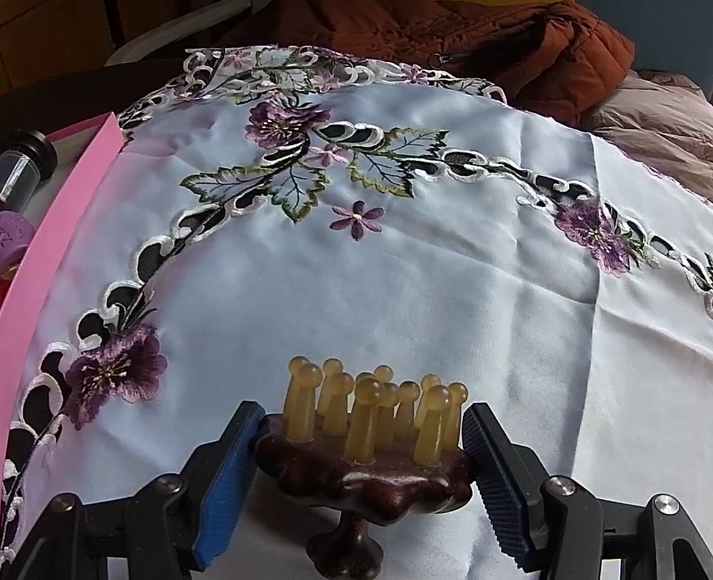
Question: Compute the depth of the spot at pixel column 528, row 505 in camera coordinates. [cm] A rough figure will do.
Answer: 7 centimeters

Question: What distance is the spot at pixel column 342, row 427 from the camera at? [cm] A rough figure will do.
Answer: 9 centimeters

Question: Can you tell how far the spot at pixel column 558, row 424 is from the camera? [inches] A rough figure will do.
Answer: 5 inches

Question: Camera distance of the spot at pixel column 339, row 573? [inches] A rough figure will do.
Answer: 4 inches

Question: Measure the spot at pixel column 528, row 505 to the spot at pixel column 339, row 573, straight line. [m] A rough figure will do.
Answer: 0.06 meters

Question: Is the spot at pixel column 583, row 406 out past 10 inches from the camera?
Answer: No

